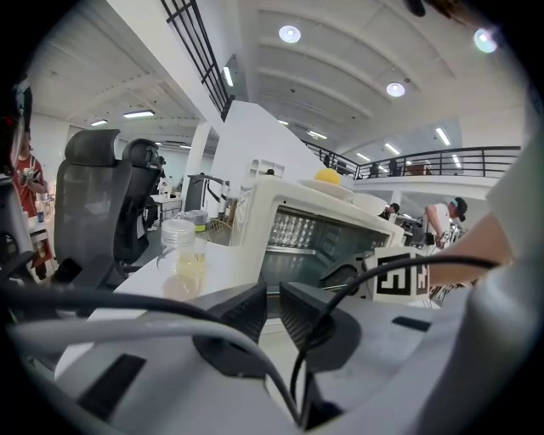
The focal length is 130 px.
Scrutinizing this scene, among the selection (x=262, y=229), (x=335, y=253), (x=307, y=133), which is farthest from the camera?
(x=307, y=133)

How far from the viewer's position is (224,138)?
3.389m

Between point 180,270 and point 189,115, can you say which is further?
point 189,115

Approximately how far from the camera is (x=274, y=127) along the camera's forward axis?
340.4cm

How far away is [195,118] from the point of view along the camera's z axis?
2.750m

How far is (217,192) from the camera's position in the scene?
8.524 ft

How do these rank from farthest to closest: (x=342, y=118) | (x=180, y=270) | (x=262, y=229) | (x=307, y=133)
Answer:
(x=307, y=133), (x=342, y=118), (x=180, y=270), (x=262, y=229)

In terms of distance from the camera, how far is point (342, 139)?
22.608 ft

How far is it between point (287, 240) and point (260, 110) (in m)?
4.482

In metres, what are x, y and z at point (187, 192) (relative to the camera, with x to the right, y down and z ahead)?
(-1.770, -0.523, 2.293)

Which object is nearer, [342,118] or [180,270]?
[180,270]

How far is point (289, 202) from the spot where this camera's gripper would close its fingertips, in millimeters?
77

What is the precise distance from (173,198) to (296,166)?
10.843 feet

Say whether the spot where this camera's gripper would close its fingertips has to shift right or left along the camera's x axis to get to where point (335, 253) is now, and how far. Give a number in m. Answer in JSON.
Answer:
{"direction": "right", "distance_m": 0.205}

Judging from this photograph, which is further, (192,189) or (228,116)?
(228,116)

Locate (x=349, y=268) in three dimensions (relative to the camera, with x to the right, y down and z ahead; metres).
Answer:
(0.153, 0.104, 0.228)

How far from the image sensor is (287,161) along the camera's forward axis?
142.29 inches

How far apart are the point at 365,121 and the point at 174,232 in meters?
8.195

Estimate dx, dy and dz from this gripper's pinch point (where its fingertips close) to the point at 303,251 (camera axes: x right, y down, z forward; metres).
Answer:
(0.104, 0.075, 0.356)

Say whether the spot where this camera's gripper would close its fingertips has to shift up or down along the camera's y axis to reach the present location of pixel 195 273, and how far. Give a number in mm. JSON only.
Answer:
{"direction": "down", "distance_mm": 56}

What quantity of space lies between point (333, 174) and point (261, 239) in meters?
0.141

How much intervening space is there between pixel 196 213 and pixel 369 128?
7.809m

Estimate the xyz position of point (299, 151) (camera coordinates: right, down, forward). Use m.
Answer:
(0.778, -2.035, 3.615)

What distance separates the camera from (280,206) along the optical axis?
146mm

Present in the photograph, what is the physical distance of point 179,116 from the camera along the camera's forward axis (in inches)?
101.87

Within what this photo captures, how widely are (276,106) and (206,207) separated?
7.054m

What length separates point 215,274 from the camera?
319mm
